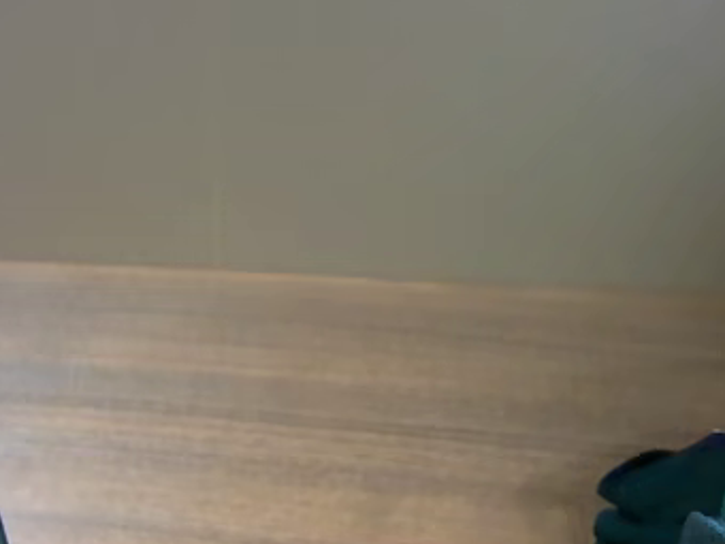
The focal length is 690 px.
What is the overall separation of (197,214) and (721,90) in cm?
44.9

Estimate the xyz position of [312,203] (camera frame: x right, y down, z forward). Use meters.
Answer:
(-0.045, -0.060, 0.618)

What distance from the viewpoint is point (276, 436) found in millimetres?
423

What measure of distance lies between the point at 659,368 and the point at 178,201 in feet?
1.402

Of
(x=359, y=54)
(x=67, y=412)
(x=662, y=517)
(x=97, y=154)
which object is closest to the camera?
(x=662, y=517)

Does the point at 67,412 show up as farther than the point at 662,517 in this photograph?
Yes

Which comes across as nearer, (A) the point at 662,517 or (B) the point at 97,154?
(A) the point at 662,517

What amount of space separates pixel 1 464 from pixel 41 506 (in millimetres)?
52

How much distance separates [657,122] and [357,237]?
265mm

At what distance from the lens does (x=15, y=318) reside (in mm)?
569

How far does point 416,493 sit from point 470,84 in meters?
0.332

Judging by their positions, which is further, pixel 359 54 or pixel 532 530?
pixel 359 54

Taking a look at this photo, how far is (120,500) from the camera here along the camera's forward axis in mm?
370

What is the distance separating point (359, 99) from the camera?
1.883 feet

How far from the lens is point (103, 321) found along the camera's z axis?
0.563 metres

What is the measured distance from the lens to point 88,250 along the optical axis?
0.665m

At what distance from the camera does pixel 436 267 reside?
62.8 centimetres

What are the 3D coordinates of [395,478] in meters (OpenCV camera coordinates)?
(0.019, 0.116, 0.385)

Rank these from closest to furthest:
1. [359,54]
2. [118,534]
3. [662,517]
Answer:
[662,517], [118,534], [359,54]

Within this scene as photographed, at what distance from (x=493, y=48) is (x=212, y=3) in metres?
0.226

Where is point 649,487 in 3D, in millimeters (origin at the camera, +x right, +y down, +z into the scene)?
(130, 98, 309)

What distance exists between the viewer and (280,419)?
1.435 feet

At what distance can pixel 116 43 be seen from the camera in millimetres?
579
